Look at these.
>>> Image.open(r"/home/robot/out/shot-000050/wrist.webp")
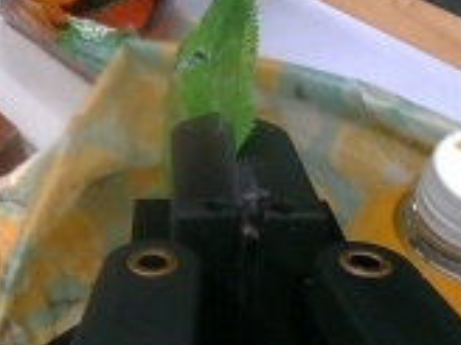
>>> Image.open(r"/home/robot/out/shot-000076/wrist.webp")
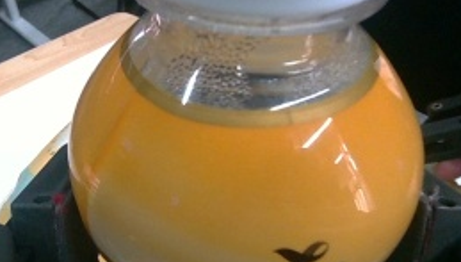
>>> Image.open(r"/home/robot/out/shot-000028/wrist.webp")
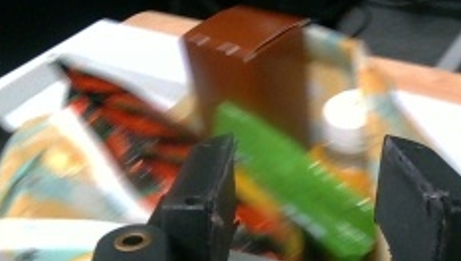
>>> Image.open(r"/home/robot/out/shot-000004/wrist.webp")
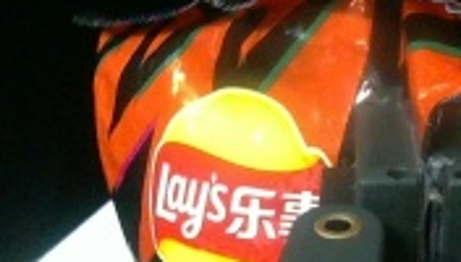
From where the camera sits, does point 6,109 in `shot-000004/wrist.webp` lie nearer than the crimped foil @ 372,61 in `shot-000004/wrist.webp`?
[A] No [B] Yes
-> A
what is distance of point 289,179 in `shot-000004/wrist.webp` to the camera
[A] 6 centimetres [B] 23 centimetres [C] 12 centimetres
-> C
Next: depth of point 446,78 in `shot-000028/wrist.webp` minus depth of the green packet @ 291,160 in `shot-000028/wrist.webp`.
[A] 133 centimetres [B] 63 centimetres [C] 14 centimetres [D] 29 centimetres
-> D
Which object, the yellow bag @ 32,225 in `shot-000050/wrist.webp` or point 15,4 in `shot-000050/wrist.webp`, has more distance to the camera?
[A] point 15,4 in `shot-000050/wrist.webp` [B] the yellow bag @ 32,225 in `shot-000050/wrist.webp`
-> A
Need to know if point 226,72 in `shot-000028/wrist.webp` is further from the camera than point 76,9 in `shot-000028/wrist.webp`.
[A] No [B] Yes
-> A
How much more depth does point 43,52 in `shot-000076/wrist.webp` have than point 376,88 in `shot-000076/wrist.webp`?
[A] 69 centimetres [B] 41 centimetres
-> B
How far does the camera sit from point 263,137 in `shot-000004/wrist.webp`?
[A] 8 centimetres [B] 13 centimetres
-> B
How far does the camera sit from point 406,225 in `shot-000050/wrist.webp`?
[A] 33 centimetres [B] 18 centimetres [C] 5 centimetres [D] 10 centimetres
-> B
